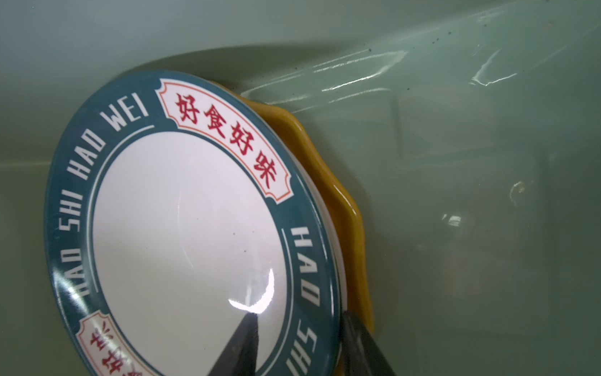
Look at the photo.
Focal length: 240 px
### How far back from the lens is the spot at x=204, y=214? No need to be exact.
5 inches

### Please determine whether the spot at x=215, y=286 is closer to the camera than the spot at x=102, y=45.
no

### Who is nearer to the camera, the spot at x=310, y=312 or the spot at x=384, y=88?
the spot at x=310, y=312

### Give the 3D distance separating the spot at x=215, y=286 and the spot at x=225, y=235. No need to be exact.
1 inch

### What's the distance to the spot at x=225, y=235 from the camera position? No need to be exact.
5 inches

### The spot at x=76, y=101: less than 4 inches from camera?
no

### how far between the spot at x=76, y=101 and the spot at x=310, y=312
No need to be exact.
7 inches

